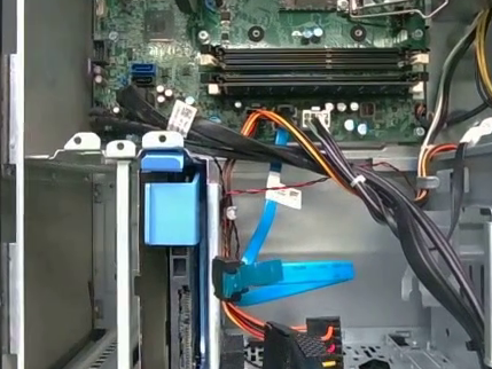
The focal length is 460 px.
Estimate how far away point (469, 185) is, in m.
0.28
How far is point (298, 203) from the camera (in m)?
0.29
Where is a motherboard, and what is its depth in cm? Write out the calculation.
Position in the image: (312, 6)
Endpoints: (94, 17), (425, 22)
Size in pixels = sqrt((425 - 94)^2 + (22 - 17)^2) = 331 px
True size ≈ 24.6 cm
Distance = focal length * true size / size in pixels = 460 * 24.6 / 331 = 34.2 cm
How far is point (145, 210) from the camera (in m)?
0.20
